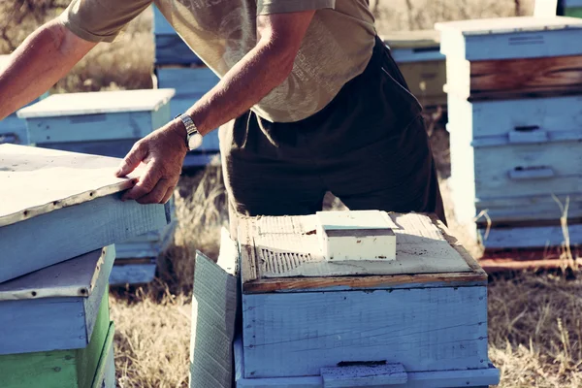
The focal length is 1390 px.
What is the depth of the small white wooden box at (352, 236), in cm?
241.8
